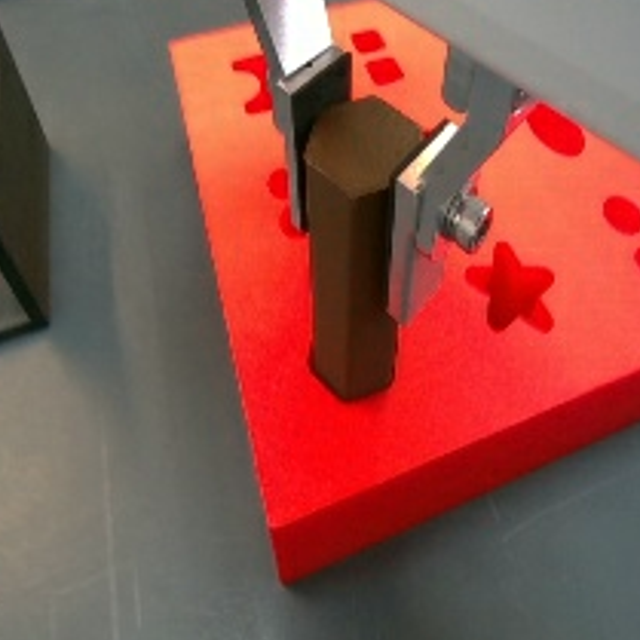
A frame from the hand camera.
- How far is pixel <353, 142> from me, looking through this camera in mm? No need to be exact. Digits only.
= 126
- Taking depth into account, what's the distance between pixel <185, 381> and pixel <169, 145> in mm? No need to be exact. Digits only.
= 140
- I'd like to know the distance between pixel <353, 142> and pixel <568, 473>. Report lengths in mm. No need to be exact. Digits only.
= 159
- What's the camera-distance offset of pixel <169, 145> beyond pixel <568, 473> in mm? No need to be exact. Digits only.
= 106
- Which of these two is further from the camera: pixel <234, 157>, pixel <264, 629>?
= pixel <234, 157>
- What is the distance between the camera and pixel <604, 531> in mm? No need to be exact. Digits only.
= 197
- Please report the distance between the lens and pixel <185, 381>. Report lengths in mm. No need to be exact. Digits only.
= 232
